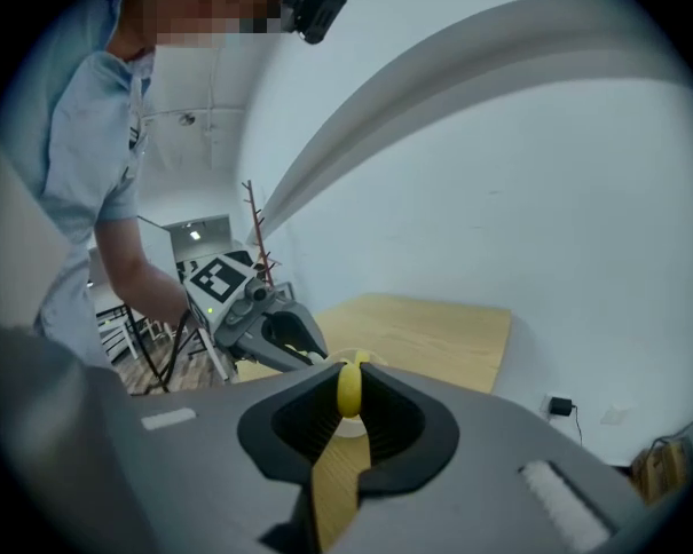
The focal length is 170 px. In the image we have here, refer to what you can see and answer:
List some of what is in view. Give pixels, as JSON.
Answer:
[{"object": "coat stand", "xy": [257, 216]}]

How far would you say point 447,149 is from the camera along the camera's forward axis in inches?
15.41

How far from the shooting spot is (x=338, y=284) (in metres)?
1.03

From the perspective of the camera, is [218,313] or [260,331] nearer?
[218,313]

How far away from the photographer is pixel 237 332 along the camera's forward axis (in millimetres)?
188

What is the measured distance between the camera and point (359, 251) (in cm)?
81.4

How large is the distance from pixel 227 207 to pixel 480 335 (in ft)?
12.75

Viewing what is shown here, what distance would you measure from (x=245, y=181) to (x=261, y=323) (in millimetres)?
2304

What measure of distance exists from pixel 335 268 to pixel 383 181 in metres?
0.56

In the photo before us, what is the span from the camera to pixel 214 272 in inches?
7.51

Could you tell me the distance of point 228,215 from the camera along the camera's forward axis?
9.427ft

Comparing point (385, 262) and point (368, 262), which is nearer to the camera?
point (385, 262)

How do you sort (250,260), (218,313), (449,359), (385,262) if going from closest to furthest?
(218,313)
(449,359)
(385,262)
(250,260)

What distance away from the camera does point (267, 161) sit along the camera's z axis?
3.539ft

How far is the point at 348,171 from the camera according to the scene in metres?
0.72

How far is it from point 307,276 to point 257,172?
106.6 cm

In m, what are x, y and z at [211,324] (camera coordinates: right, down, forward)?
(-0.153, 0.053, 0.164)

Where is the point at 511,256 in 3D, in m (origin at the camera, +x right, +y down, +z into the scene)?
(0.433, -0.055, 0.347)
